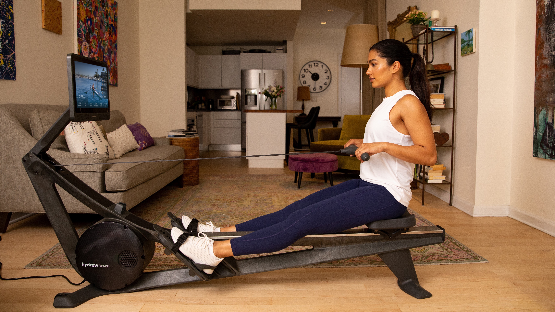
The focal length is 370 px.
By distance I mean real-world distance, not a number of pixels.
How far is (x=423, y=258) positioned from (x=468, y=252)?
30 cm

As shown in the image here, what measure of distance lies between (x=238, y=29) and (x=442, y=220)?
5.56 m

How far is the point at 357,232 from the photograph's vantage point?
5.80 ft

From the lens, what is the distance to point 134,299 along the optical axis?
1625mm

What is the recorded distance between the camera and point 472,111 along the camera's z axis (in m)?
3.06

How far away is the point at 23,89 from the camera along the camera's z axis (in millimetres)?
2891

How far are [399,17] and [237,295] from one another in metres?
4.20

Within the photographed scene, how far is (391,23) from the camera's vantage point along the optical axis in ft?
16.2

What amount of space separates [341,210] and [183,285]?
2.83 ft

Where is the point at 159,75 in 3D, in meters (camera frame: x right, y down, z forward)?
(-1.73, -1.18, 5.41)

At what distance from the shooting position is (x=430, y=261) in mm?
2070

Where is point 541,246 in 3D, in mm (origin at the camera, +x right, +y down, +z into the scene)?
(1652, 565, 2314)

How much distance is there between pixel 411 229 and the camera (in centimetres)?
170

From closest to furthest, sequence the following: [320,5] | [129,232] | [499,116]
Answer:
1. [129,232]
2. [499,116]
3. [320,5]

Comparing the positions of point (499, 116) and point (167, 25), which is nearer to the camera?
point (499, 116)

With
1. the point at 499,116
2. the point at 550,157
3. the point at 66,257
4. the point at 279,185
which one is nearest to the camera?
the point at 66,257

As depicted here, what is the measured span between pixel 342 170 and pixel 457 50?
195 centimetres

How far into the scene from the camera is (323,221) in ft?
4.84

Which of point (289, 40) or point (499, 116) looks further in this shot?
point (289, 40)

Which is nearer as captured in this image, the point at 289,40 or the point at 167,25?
the point at 167,25

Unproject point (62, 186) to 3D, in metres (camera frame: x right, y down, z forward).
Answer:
(-0.92, 0.13, 1.59)

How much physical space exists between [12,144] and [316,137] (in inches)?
272

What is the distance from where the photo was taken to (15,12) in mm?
2768
